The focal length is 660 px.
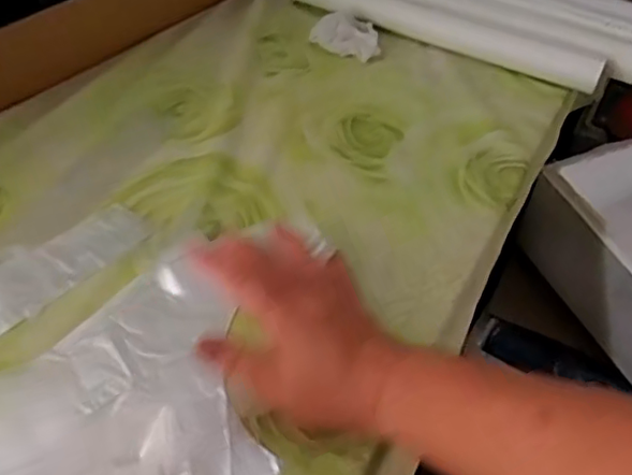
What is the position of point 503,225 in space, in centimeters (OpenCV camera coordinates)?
(16.5, -1.1, 57.5)

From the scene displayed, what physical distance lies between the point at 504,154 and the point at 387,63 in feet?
0.562

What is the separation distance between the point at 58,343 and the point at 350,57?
410 millimetres

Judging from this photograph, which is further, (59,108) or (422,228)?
(59,108)

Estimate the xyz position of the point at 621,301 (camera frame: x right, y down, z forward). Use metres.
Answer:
(0.367, 0.077, 0.782)

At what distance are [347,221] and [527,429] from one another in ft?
0.868

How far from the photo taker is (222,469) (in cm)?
41.9

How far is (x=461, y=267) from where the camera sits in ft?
1.687

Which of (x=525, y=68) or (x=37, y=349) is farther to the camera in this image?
(x=525, y=68)

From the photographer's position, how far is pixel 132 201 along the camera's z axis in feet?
1.854

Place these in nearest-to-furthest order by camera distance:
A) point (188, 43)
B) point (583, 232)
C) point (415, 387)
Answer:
point (415, 387) < point (188, 43) < point (583, 232)

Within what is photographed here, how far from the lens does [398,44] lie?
2.351 ft

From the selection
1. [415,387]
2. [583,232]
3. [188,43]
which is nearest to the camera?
[415,387]

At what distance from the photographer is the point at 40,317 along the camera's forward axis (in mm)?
491

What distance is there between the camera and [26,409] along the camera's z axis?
14.11 inches

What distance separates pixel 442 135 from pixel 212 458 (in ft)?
1.164

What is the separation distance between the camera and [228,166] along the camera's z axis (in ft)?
1.929

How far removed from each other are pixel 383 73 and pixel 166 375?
387 millimetres

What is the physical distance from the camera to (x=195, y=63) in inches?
27.04

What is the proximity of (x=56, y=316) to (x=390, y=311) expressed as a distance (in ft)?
0.813

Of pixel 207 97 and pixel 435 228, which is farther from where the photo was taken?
pixel 207 97

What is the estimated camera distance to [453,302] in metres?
0.498

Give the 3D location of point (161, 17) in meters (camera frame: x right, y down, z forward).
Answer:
(-0.169, -0.240, 0.723)
